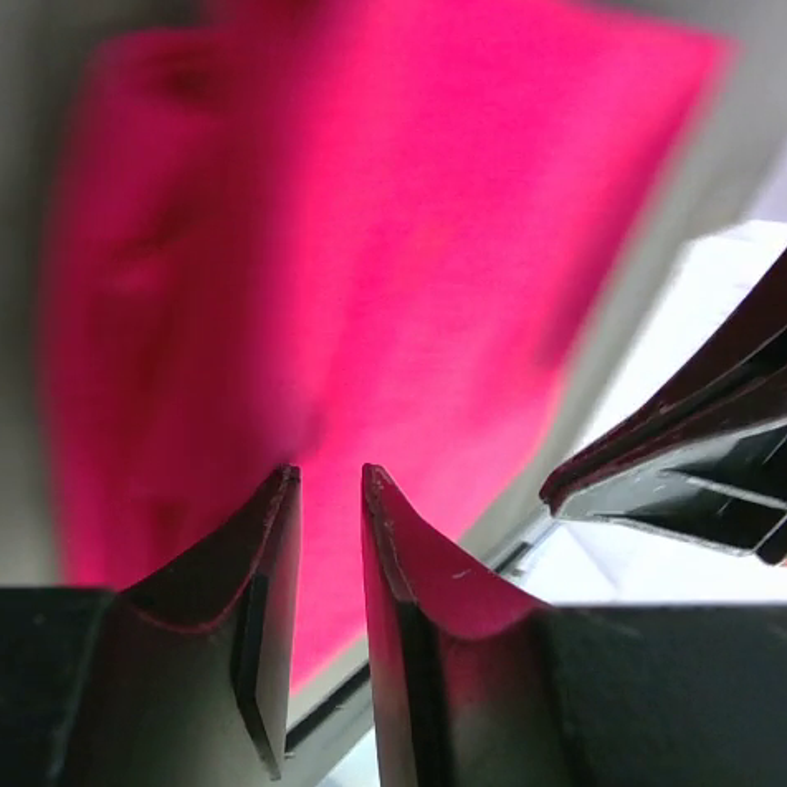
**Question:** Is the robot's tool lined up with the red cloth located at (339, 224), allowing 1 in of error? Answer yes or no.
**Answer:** No

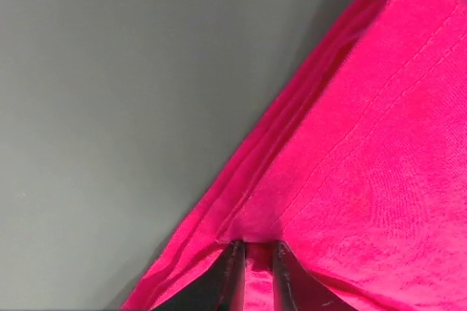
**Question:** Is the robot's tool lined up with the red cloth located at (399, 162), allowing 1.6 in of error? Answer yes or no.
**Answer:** No

